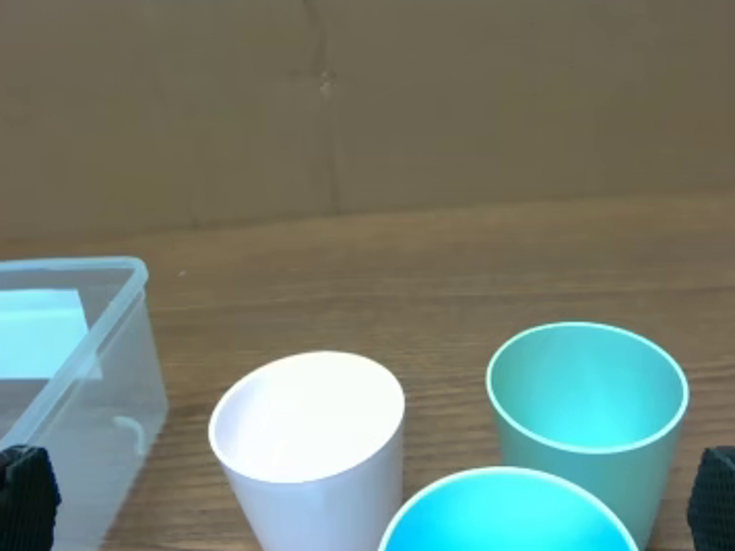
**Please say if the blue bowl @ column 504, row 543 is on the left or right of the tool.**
Right.

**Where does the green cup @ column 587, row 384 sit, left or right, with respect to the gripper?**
Right.

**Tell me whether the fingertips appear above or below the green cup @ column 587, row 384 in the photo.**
Below.

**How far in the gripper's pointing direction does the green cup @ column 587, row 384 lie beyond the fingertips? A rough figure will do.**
0.17 m.

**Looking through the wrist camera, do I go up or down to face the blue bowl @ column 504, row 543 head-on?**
Down.

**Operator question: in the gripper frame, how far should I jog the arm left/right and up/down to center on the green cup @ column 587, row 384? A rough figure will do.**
Right 0.10 m and down 0.11 m.

